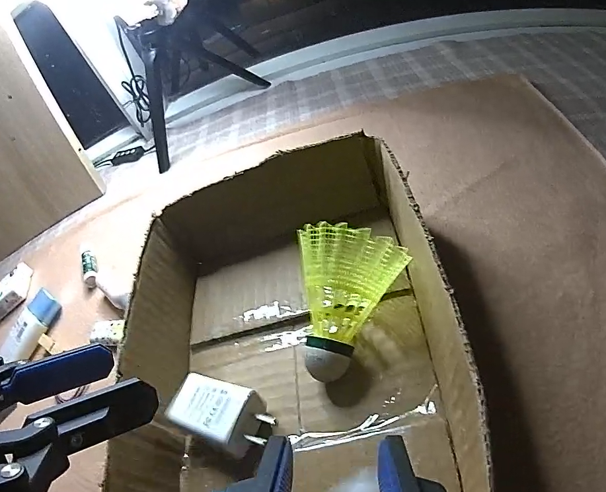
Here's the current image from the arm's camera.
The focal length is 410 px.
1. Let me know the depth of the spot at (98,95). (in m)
0.565 meters
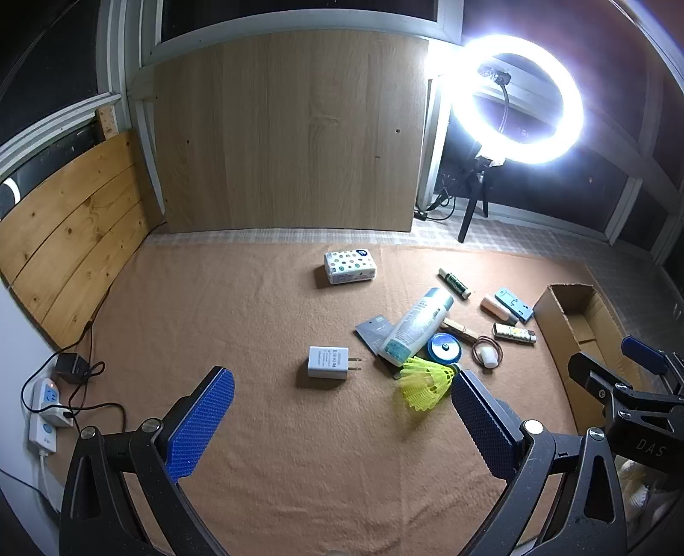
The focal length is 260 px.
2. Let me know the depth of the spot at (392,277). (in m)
0.428 meters
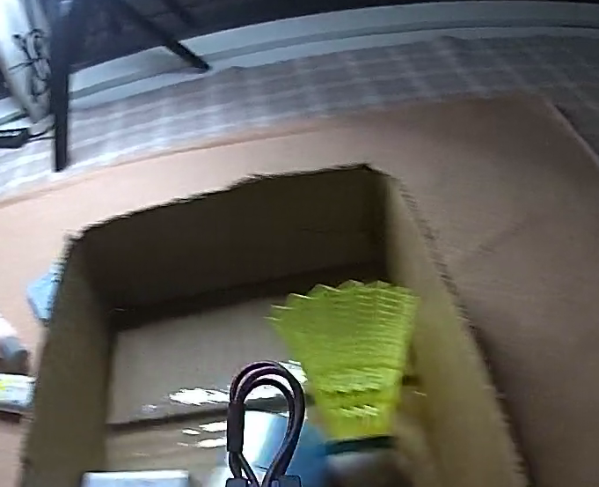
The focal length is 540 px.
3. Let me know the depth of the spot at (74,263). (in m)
0.259 meters
